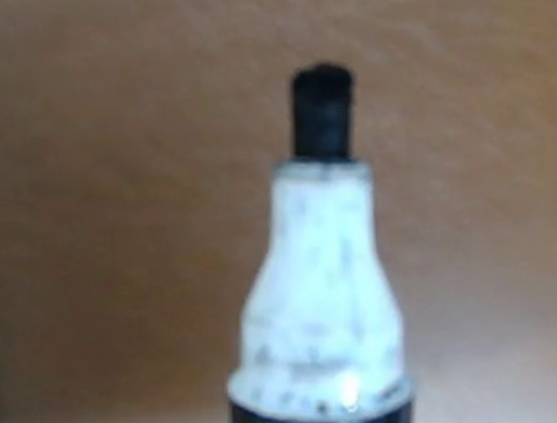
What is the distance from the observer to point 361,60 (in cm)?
16.5

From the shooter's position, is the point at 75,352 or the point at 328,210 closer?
the point at 328,210

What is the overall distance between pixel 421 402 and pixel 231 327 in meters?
0.049

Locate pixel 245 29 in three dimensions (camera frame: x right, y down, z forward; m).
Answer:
(-0.008, -0.043, 0.162)

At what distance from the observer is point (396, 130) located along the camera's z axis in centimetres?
16.5

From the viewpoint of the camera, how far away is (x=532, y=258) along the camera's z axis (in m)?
0.168

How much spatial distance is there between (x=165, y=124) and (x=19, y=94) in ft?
0.119

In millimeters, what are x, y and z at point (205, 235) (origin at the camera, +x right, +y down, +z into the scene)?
(-17, 6, 159)

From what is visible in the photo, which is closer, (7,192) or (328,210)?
(328,210)

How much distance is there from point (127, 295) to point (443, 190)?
7.8 centimetres

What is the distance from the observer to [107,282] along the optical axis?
0.513ft

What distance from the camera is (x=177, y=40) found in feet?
0.527

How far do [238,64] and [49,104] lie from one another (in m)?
0.046

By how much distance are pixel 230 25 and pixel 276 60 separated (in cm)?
1.4

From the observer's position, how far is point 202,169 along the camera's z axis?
0.525 ft

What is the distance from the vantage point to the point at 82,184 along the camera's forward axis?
0.514 ft

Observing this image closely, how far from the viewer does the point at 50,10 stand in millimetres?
157

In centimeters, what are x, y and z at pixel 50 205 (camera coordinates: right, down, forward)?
(-5.2, -0.1, 15.6)

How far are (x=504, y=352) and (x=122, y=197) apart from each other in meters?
0.099

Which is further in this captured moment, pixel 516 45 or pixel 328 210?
pixel 516 45

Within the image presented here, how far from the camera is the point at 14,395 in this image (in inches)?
6.00
